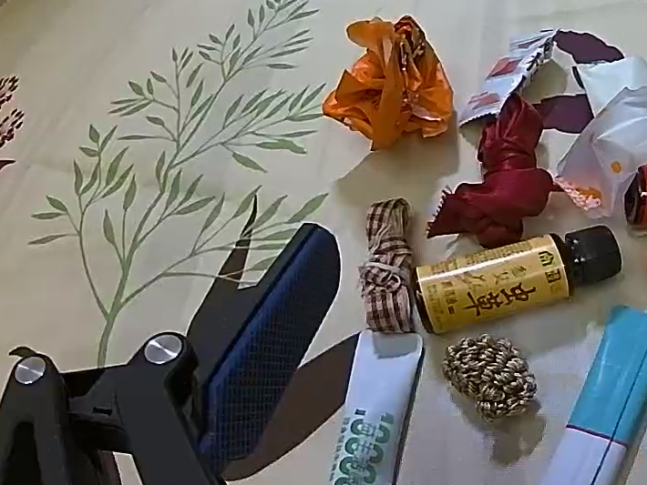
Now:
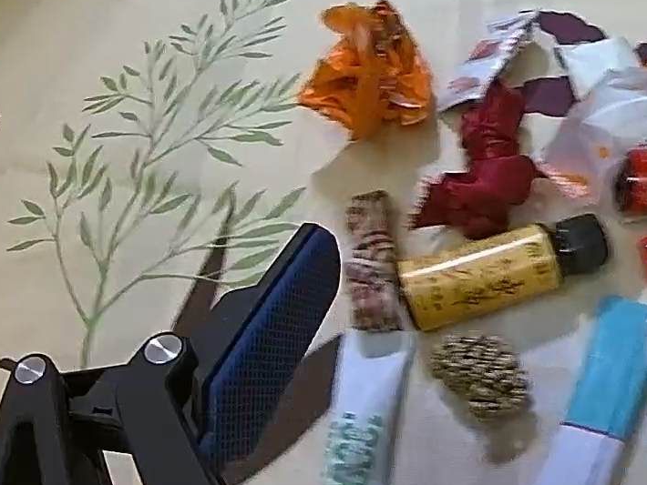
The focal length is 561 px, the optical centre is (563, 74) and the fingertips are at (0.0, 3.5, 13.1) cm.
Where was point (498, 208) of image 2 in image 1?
[514, 218]
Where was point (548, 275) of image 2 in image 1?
[559, 283]
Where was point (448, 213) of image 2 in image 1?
[464, 222]
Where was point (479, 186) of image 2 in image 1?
[496, 197]
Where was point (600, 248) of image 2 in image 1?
[611, 259]
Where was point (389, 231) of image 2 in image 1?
[407, 238]
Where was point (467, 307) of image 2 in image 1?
[479, 311]
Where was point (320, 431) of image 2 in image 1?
[333, 426]
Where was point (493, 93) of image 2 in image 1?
[512, 108]
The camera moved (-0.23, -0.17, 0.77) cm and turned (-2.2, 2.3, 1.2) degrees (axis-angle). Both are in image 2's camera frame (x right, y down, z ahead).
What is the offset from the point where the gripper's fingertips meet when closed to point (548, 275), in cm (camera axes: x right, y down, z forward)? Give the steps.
Same point in image 1: (559, 283)
Lens distortion: too large to triangulate
Estimated depth ≈ 17.0 cm
Right of the camera ≈ -0.5 cm
Down from the camera ≈ 6.4 cm
Offset = (right, down, depth) - fingertips = (-0.5, 6.4, 17.0) - (0.0, 3.5, 13.1) = (-0.5, 2.9, 3.9) cm
Between the fingers? no
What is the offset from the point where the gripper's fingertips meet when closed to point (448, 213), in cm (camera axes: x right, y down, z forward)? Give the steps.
Same point in image 1: (464, 222)
Lens distortion: too large to triangulate
Estimated depth ≈ 18.8 cm
Right of the camera ≈ -4.0 cm
Down from the camera ≈ 4.8 cm
Offset = (right, down, depth) - fingertips = (-4.0, 4.8, 18.8) - (0.0, 3.5, 13.1) = (-4.0, 1.3, 5.7) cm
Between the fingers? no
